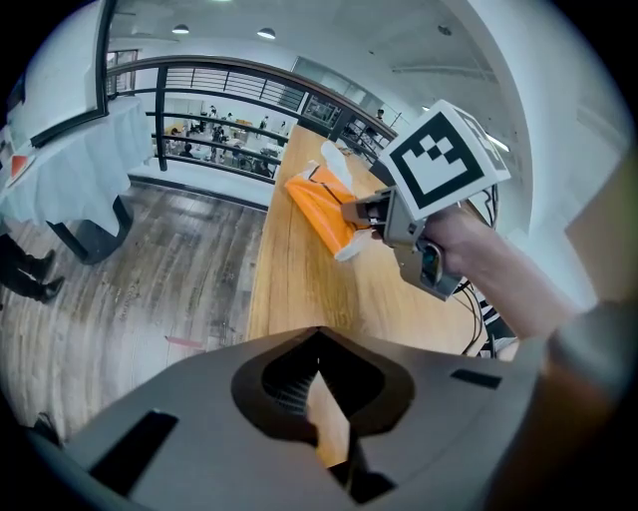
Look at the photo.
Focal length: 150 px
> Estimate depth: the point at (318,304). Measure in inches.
7 inches
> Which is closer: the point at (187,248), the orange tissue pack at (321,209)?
the orange tissue pack at (321,209)
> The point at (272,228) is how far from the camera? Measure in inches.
8 inches
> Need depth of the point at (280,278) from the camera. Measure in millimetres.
170 millimetres
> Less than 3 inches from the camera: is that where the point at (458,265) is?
no
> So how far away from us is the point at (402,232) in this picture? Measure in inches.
5 inches
